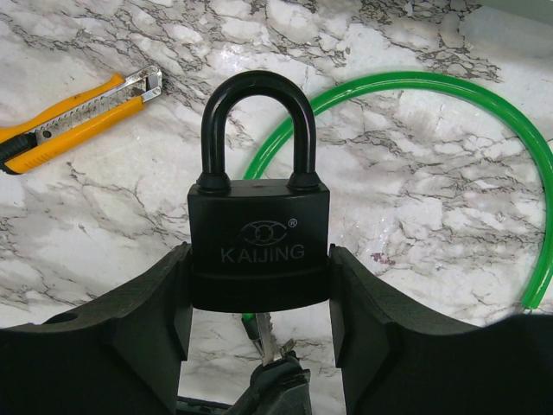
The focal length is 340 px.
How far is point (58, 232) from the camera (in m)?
0.28
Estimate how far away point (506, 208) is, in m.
0.30
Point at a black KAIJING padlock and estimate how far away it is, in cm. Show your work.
Position in the image: (260, 231)
Edges: (258, 71), (258, 311)
Size in the image = 311 − 71 = 240 px
Actual size ≈ 9.0 cm
Distance from the camera = focal length × actual size ÷ size in the image = 340 × 9.0 ÷ 240 = 12.8 cm
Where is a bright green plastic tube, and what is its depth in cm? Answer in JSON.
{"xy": [436, 82], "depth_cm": 24.9}
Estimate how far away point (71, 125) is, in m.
0.24
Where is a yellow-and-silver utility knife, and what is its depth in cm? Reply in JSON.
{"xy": [31, 143], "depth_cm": 23.9}
